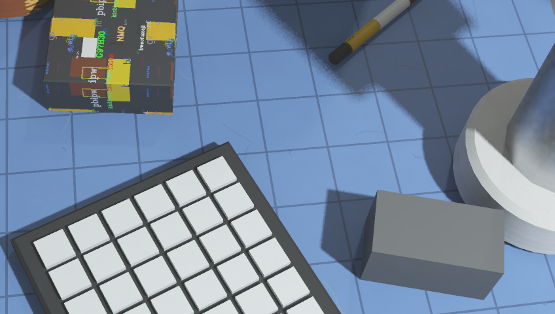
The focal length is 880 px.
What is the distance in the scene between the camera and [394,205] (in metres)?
0.461

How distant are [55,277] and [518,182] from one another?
248 millimetres

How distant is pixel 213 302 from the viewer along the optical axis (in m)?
0.446

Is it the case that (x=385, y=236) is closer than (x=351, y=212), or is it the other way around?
(x=385, y=236)

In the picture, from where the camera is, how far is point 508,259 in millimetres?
492

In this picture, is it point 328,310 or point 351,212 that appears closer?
point 328,310

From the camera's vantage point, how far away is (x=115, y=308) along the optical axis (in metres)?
0.438

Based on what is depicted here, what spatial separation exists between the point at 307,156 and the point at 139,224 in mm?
110

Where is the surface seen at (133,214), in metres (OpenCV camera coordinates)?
(-0.076, 0.030, 0.466)

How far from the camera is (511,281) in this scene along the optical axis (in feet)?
1.590

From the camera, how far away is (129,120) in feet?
1.693

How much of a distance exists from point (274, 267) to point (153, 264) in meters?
0.062

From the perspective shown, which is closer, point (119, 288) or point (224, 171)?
point (119, 288)

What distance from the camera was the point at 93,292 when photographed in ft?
1.447

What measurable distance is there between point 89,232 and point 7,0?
163 millimetres

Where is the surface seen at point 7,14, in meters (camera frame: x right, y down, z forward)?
(-0.165, -0.087, 0.538)

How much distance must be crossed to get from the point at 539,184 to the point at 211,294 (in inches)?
7.31

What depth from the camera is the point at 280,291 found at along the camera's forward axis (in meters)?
0.451

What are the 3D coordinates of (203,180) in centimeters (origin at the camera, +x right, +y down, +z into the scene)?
(-4.0, 1.3, 48.3)

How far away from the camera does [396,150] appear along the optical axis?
52.3 cm

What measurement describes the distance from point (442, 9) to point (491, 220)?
0.179 metres
